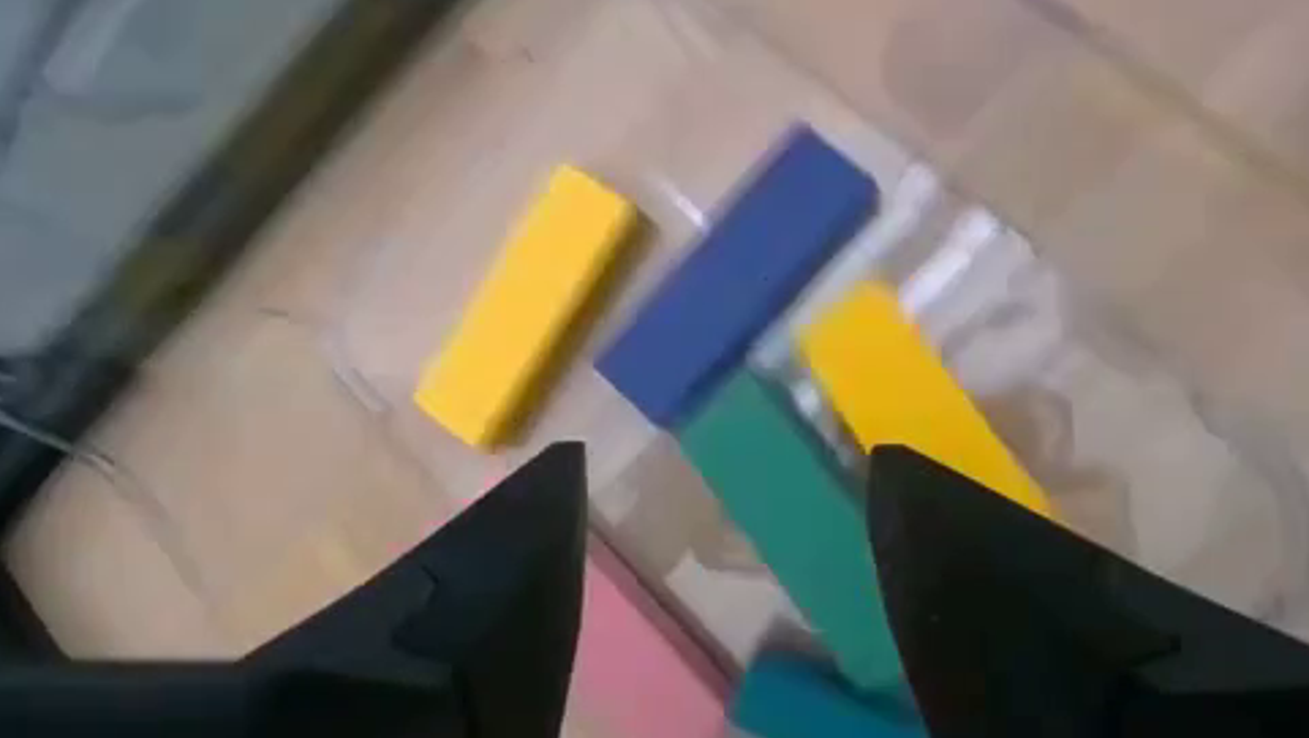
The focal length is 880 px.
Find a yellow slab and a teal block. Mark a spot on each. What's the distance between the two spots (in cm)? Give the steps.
Yellow slab: at (572, 230), depth: about 21.6 cm
Teal block: at (755, 447), depth: about 19.9 cm
Offset in the image plane: about 6.7 cm
Depth offset = 21.6 - 19.9 = 1.7 cm
Distance = sqrt(offset in the image plane^2 + depth offset^2) = sqrt(6.7^2 + 1.7^2) = 6.9 cm
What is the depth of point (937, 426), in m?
0.187
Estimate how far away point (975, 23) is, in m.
0.212
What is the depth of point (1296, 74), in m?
0.192
